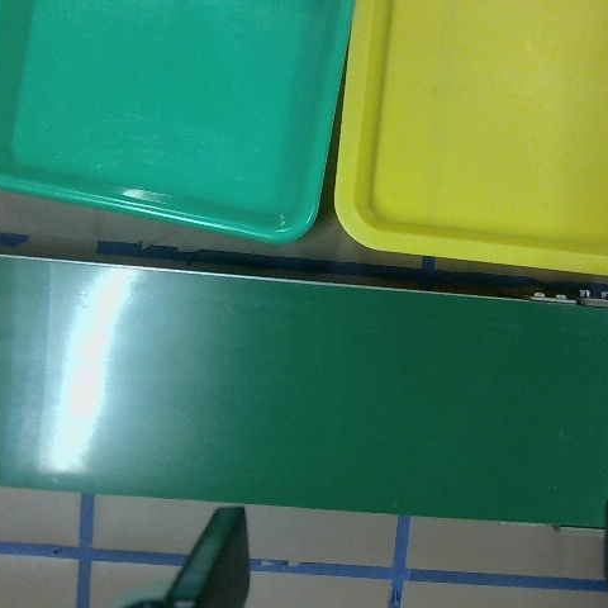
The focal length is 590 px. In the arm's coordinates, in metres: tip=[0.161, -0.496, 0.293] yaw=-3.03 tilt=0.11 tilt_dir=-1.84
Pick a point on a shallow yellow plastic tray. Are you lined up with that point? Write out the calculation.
Shallow yellow plastic tray: at (521, 132)
Spot straight below the gripper: (384, 390)
Error right in the picture ~ 0.110 m
Error up in the picture ~ 0.184 m
Picture right, in the arm's axes = (cos(yaw), sin(yaw)) = (cos(-3.03), sin(-3.03)) = (-0.994, -0.111)
Picture up, in the arm's axes = (-sin(yaw), cos(yaw)) = (0.111, -0.994)
Move = error right * picture right + error up * picture up = 0.110 * (-0.994, -0.111) + 0.184 * (0.111, -0.994) = (-0.089, -0.195) m
Target = tip + move = (0.161, -0.496) + (-0.089, -0.195) = (0.072, -0.691) m
Length of the move = sqrt((-0.089)**2 + (-0.195)**2) = 0.214 m
Lined up (within 0.02 m)? 0.214 >= 0.02, so no
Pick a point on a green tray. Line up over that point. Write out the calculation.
Green tray: at (186, 113)
Spot straight below the gripper: (384, 390)
Error right in the picture ~ -0.138 m
Error up in the picture ~ 0.200 m
Picture right, in the arm's axes = (cos(yaw), sin(yaw)) = (cos(-3.03), sin(-3.03)) = (-0.994, -0.111)
Picture up, in the arm's axes = (-sin(yaw), cos(yaw)) = (0.111, -0.994)
Move = error right * picture right + error up * picture up = -0.138 * (-0.994, -0.111) + 0.200 * (0.111, -0.994) = (0.159, -0.183) m
Target = tip + move = (0.161, -0.496) + (0.159, -0.183) = (0.320, -0.679) m
Length of the move = sqrt(0.159**2 + (-0.183)**2) = 0.242 m
Already lined up (within 0.02 m)? 0.242 >= 0.02, so no
